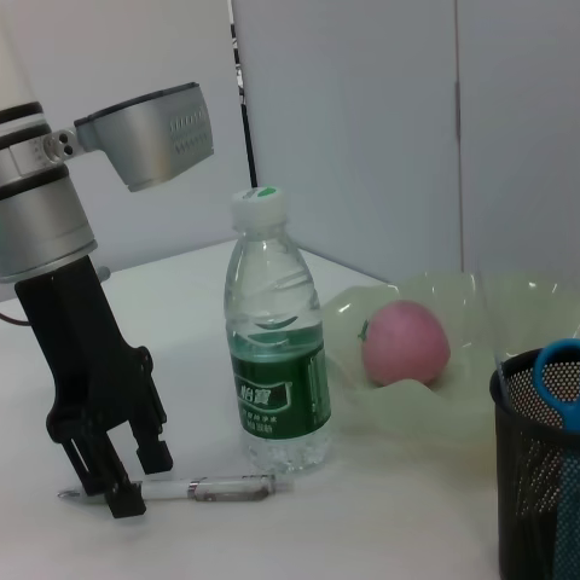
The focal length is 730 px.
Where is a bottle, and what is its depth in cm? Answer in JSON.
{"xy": [270, 296], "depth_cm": 43.7}
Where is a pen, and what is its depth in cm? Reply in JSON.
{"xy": [249, 488], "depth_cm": 44.8}
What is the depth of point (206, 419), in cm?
54.9
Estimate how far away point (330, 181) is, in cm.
81.5
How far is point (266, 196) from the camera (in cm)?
41.8
